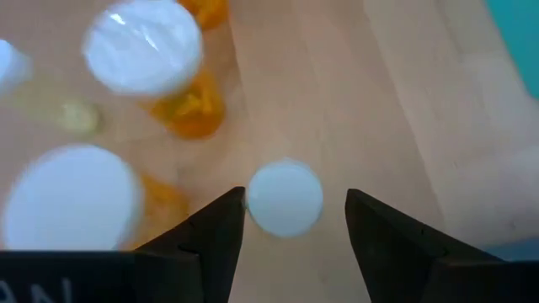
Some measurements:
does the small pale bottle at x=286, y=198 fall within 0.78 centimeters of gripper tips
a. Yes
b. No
b
